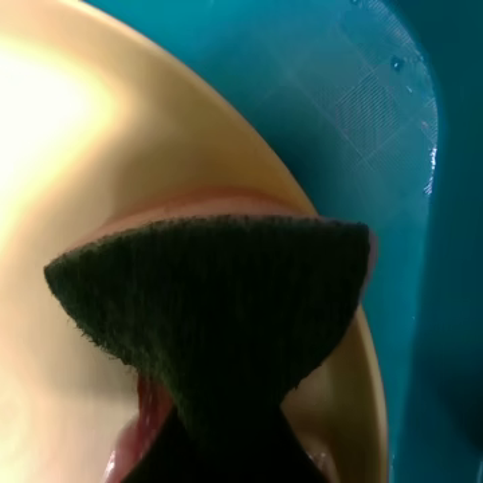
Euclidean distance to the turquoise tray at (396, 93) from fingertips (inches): 2.9
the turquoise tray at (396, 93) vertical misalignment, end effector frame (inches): 2.4 up
